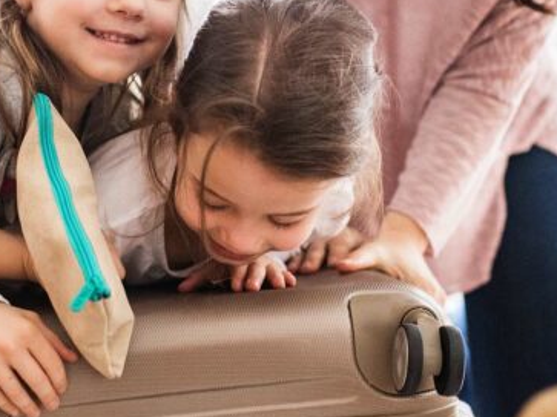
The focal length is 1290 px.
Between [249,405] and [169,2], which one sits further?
[169,2]

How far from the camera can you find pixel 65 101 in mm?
1174

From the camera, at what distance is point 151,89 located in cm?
119

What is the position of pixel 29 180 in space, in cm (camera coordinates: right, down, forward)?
(-19, -2, 99)

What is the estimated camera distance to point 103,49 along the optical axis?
1.12 m

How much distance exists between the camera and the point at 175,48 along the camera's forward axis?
119cm

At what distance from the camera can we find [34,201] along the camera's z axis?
0.98 metres

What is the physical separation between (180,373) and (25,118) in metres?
0.27

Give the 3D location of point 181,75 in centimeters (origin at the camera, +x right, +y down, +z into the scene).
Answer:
(-8, -12, 112)

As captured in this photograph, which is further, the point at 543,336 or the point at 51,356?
the point at 543,336

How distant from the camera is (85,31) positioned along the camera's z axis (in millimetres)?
1117

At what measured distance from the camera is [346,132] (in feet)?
3.52

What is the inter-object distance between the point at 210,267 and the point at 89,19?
24 centimetres

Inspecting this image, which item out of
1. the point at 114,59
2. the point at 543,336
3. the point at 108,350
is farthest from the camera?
the point at 543,336

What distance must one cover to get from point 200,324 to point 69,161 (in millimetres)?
169

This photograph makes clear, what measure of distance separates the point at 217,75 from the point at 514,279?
72 centimetres

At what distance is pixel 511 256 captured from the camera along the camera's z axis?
1.67 meters

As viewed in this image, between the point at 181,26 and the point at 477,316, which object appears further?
the point at 477,316

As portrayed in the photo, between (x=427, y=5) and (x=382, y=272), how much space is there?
0.43 meters

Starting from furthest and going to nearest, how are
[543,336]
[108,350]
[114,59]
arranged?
1. [543,336]
2. [114,59]
3. [108,350]

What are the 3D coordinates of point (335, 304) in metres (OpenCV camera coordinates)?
(0.04, 0.08, 1.02)

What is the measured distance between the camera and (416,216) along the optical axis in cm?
144

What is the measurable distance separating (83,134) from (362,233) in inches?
12.7
